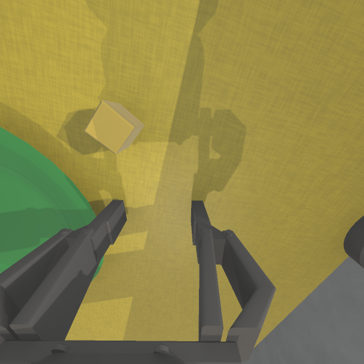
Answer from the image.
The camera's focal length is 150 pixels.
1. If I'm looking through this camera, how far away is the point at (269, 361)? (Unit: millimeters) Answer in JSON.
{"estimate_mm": 476}
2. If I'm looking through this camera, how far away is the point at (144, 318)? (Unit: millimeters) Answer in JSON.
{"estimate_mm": 237}
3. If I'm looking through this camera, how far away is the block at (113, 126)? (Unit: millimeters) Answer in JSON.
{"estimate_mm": 92}
